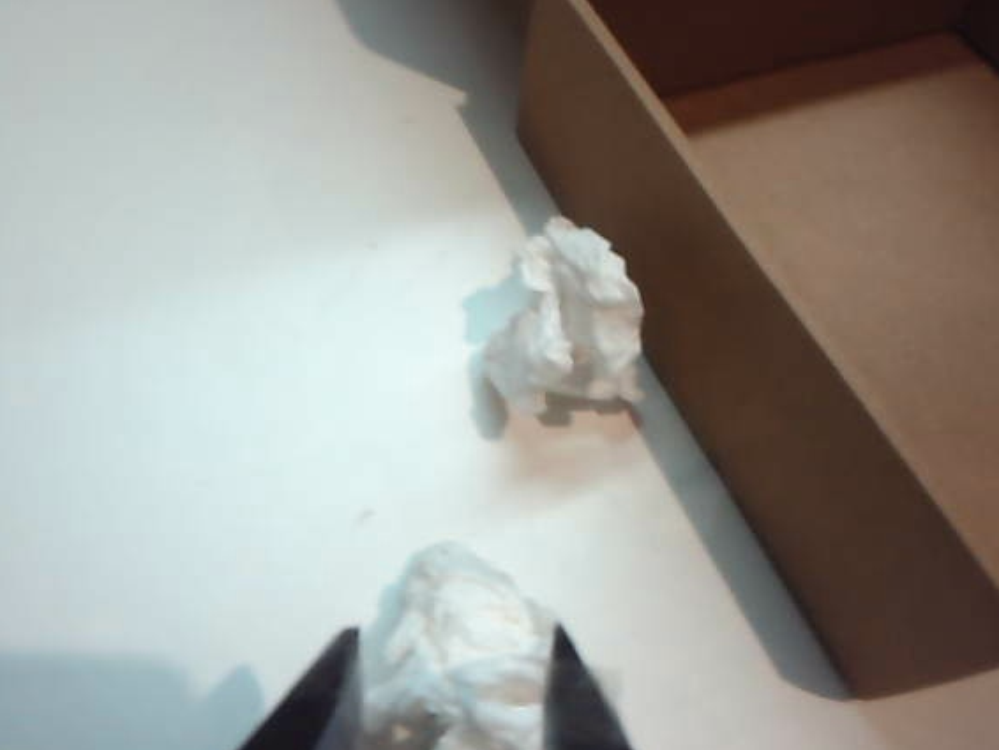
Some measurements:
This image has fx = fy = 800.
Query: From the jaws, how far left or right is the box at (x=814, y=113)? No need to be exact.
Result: 4 inches right
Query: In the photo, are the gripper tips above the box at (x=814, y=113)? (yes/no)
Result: no
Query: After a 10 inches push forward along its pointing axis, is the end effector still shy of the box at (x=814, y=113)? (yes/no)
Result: no
